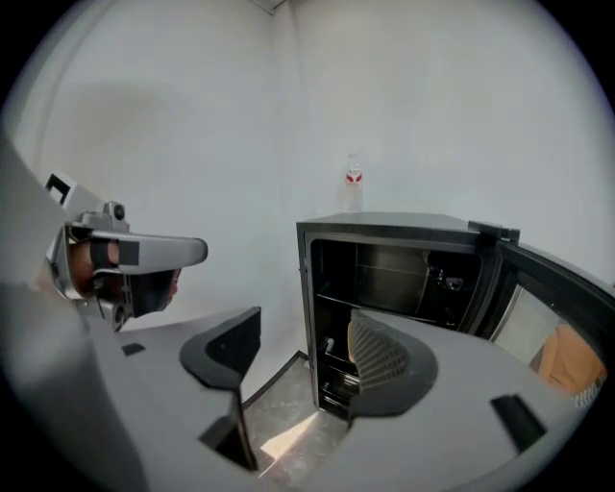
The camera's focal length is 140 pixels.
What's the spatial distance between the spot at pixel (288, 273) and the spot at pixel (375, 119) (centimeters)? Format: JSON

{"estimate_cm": 82.8}

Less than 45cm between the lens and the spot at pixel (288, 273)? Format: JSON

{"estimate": false}

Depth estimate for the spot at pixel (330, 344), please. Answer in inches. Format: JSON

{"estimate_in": 18.4}

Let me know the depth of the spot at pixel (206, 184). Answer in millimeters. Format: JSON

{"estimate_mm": 417}

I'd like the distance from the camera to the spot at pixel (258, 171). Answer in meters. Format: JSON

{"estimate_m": 0.578}

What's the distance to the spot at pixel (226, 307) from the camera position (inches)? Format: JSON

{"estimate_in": 20.4}

